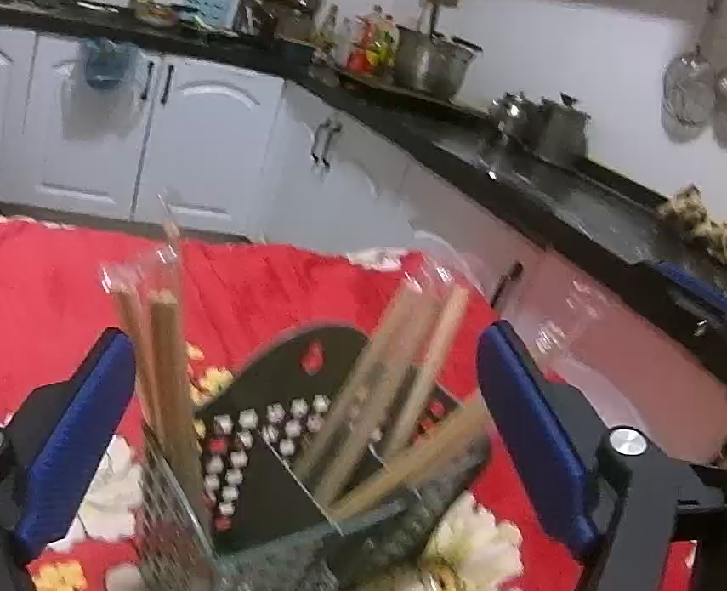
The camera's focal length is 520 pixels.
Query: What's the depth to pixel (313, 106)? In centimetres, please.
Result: 141.3 centimetres
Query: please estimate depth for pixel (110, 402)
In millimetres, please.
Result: 102 millimetres
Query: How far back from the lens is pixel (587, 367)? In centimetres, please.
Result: 61.0 centimetres
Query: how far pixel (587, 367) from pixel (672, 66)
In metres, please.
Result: 0.806 metres
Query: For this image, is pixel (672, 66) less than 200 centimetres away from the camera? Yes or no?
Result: Yes
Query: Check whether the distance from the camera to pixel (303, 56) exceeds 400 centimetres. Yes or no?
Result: No
